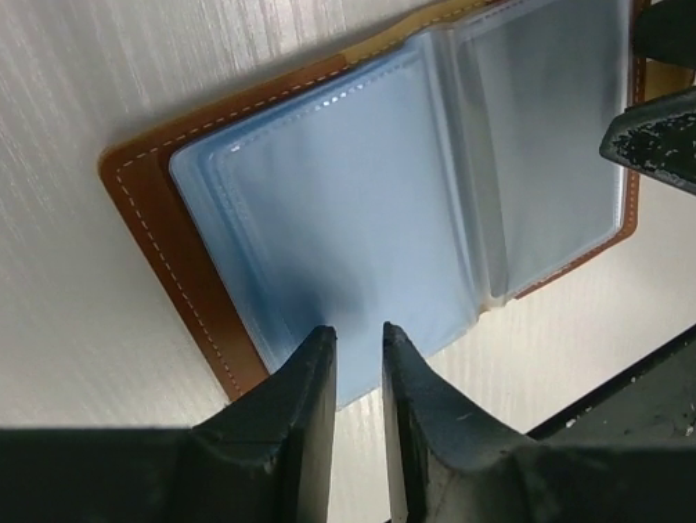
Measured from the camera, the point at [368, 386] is 171 millimeters away.
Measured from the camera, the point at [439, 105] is 137 millimeters away.
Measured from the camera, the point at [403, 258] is 152 millimeters away.
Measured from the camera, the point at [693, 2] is 144 millimeters away.
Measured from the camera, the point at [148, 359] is 136 millimeters away.
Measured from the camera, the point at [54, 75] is 100 millimeters away.
